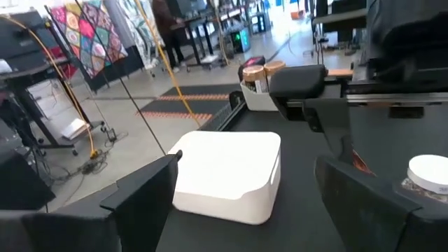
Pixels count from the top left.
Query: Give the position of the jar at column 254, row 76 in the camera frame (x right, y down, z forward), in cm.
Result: 7.7, -13.9, 61.1
